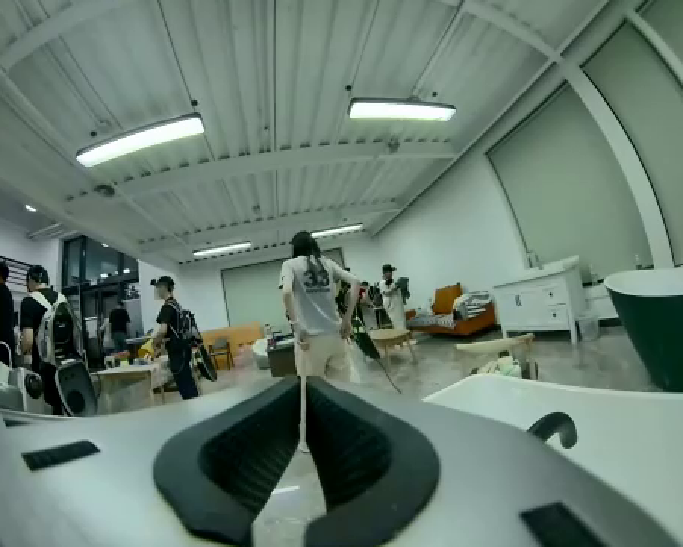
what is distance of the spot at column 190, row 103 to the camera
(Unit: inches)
Estimated at 56 inches.
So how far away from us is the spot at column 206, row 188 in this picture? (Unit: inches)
Around 106 inches.
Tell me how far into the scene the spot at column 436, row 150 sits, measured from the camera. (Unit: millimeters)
3043 millimeters, roughly.
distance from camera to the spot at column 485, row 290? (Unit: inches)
About 139 inches from the camera.
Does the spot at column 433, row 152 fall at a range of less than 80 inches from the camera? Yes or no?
No
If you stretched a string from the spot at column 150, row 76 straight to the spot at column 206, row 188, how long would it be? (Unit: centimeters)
Roughly 177 centimeters in a straight line.
